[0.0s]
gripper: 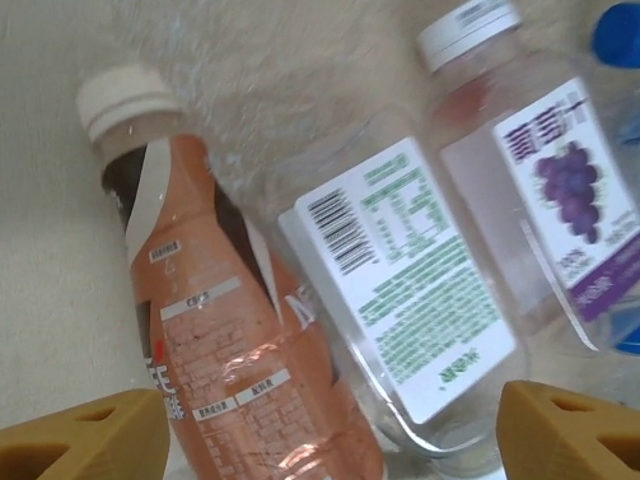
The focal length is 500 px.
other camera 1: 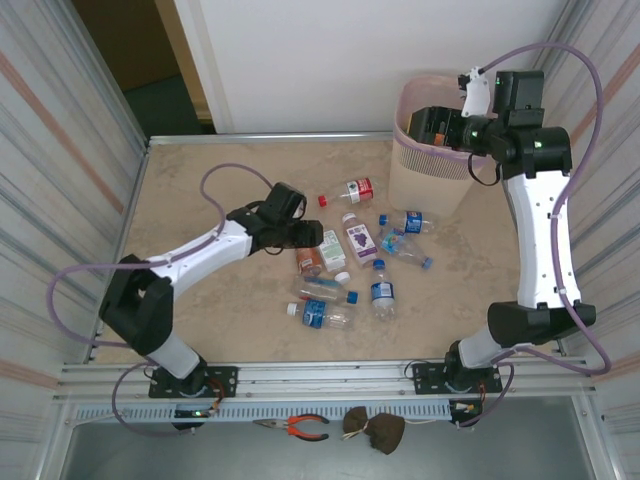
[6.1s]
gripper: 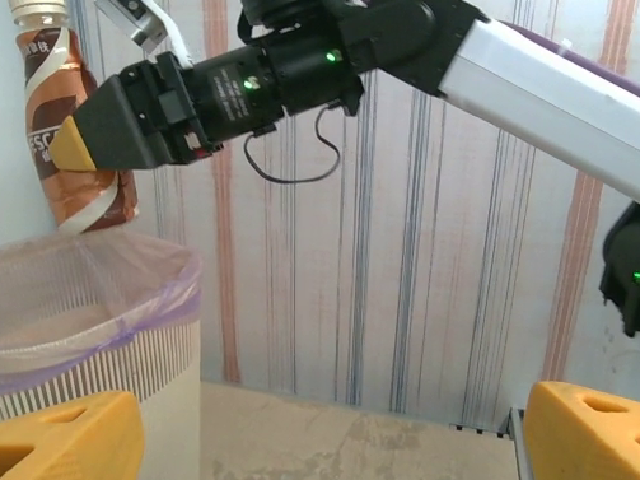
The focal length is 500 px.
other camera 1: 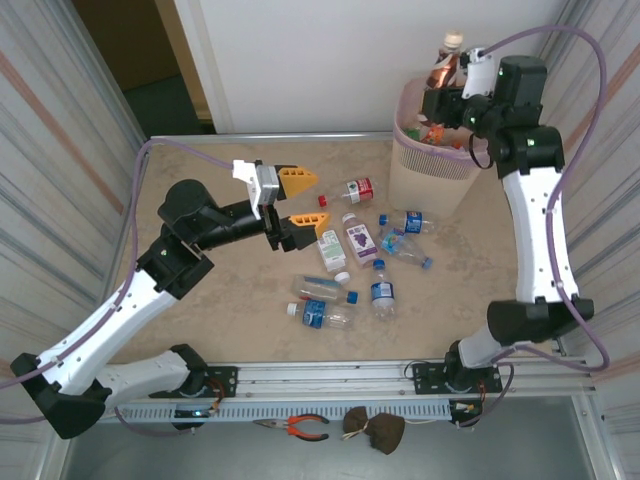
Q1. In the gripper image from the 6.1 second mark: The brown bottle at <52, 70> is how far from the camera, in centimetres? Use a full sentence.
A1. The depth of the brown bottle at <52, 70> is 32.3 cm.

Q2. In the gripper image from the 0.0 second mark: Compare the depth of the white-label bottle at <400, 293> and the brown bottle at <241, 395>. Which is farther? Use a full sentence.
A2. Of the white-label bottle at <400, 293> and the brown bottle at <241, 395>, the more distant from the viewpoint is the white-label bottle.

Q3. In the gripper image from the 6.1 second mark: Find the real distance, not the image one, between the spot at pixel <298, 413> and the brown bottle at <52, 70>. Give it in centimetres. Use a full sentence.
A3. Between the spot at pixel <298, 413> and the brown bottle at <52, 70>, the distance is 59.8 cm.

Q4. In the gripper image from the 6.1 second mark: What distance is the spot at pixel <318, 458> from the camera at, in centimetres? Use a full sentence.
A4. In camera coordinates, the spot at pixel <318, 458> has a depth of 67.8 cm.

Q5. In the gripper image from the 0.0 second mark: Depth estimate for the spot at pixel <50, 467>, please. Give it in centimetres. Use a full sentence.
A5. The range from the camera to the spot at pixel <50, 467> is 6.6 cm.

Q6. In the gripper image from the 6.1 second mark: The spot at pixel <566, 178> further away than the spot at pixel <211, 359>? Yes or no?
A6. No

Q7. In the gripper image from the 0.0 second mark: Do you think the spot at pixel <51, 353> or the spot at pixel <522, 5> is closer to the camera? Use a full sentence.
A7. Looking at the spot at pixel <51, 353> and the spot at pixel <522, 5>, what sits nearer the lens is the spot at pixel <51, 353>.

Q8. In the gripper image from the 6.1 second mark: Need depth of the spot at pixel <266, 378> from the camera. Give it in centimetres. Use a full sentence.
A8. Judging by eye, the spot at pixel <266, 378> is 88.5 cm from the camera.

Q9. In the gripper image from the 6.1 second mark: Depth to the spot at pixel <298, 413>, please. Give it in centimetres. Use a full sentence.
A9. The spot at pixel <298, 413> is at a depth of 76.6 cm.

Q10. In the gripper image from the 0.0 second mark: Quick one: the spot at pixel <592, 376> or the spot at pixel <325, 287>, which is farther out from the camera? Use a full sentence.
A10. Of the two, the spot at pixel <325, 287> and the spot at pixel <592, 376>, the farther is the spot at pixel <592, 376>.

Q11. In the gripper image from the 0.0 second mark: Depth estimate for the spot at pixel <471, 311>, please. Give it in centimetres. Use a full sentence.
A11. The distance from the camera to the spot at pixel <471, 311> is 18.8 cm.

